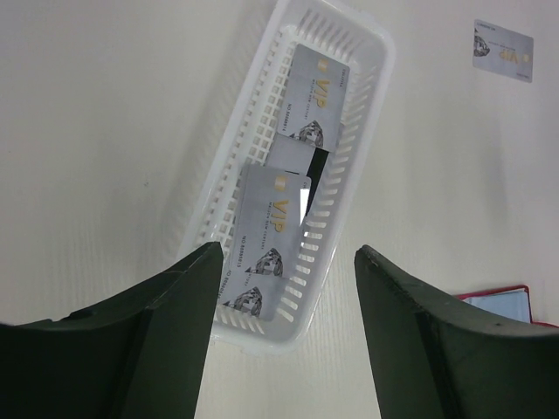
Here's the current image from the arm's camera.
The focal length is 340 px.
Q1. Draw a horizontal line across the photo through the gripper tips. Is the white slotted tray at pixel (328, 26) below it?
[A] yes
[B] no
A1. [B]

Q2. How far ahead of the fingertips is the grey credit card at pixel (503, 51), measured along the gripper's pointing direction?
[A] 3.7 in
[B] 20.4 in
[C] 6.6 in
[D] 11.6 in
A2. [D]

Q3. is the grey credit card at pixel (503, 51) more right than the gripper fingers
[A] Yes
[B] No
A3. [A]

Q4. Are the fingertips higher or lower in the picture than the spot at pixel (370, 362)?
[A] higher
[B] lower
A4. [A]

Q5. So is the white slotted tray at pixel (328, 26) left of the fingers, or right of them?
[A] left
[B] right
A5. [B]

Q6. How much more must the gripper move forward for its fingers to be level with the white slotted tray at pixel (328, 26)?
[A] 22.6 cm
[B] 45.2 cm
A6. [A]

